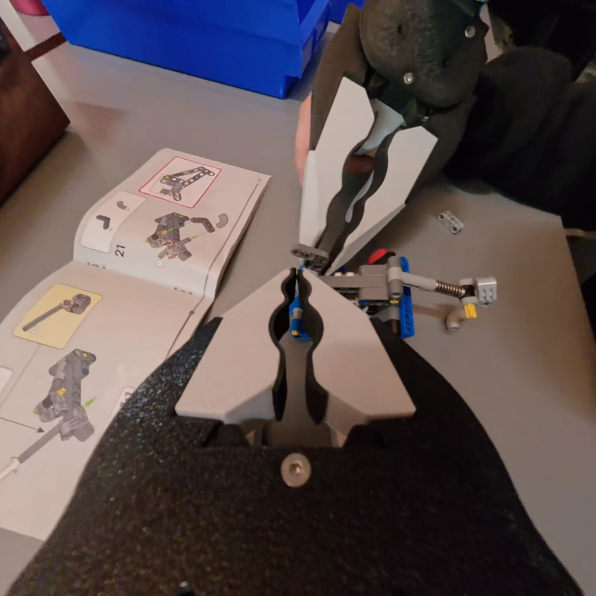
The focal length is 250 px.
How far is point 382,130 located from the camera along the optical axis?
0.164 metres

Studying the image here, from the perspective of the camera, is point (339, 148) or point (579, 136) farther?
point (579, 136)

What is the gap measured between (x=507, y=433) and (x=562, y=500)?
1.58 inches

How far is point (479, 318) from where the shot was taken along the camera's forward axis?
19.1cm

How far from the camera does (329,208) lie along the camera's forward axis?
0.497 ft

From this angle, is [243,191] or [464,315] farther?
[243,191]

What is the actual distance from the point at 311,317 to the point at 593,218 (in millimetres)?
335

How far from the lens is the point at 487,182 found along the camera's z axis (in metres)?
0.258

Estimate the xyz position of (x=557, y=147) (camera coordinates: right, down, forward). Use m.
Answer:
(0.224, -0.130, 0.216)

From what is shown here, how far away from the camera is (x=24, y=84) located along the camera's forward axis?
18.9 centimetres

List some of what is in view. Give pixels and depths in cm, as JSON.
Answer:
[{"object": "grey table", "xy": [483, 403], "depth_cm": 16.3}, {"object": "open instruction booklet", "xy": [135, 258], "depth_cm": 17.2}]

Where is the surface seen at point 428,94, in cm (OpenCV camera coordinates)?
(7.2, -11.2, 13.8)

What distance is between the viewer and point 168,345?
0.150 m

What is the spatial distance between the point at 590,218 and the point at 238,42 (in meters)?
0.395

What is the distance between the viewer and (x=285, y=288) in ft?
0.381

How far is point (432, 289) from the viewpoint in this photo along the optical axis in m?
0.141

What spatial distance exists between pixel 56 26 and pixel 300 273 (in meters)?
0.475

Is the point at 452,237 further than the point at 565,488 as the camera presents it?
Yes
